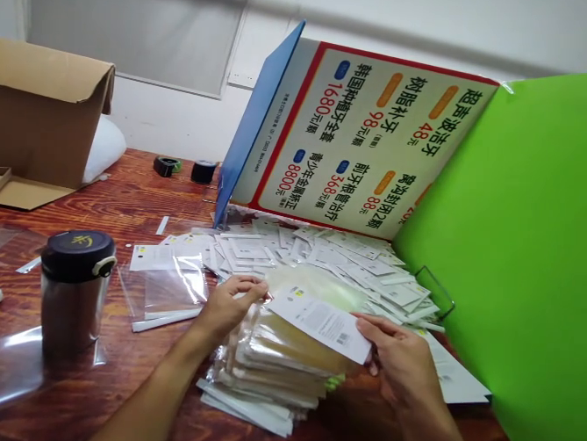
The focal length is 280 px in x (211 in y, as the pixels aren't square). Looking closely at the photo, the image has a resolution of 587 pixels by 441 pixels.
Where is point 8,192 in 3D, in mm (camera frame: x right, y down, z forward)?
(-707, -85, 575)

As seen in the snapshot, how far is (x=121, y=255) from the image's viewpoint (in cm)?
51.9

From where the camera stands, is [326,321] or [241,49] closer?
[326,321]

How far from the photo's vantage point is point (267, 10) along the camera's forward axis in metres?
1.471

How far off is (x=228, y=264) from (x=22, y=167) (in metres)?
0.700

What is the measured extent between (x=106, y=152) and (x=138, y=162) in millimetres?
302

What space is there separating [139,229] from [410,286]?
637mm

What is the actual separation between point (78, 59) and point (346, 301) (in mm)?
921

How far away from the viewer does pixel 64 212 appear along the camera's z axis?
583 mm

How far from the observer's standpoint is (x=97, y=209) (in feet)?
2.083

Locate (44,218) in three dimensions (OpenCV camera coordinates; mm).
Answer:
(-552, 0, 538)

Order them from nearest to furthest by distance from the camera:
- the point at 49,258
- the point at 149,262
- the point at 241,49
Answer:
the point at 49,258
the point at 149,262
the point at 241,49

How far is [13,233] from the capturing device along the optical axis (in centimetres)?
47.1

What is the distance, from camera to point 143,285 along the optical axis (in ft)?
1.548

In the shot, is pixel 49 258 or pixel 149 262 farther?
pixel 149 262

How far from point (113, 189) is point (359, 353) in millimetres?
800

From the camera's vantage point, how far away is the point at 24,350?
1.050 ft

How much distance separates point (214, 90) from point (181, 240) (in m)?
1.670

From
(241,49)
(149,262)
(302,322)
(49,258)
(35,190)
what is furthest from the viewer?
(241,49)

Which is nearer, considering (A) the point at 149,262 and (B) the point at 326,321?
(B) the point at 326,321

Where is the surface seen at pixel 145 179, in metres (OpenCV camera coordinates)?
(-0.530, -0.190, 0.908)

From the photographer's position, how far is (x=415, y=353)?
0.359m

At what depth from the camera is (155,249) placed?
56.3cm
